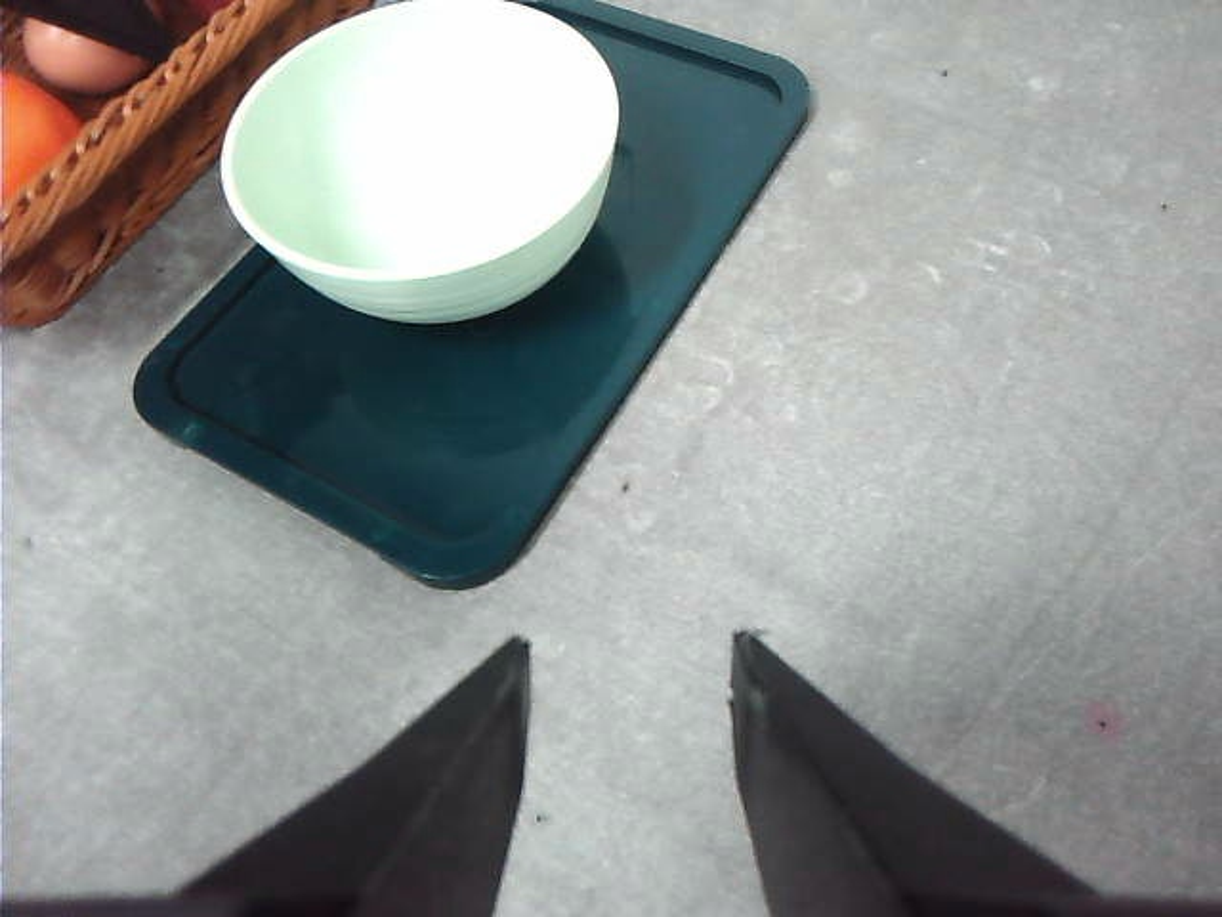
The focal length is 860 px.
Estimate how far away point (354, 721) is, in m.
0.262
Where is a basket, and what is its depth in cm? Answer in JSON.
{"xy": [146, 142], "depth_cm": 32.7}
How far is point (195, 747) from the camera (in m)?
0.261
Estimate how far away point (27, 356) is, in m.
0.334
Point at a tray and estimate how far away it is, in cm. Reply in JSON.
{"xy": [430, 440], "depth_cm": 30.2}
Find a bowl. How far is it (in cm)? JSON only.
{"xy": [417, 161], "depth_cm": 34.4}
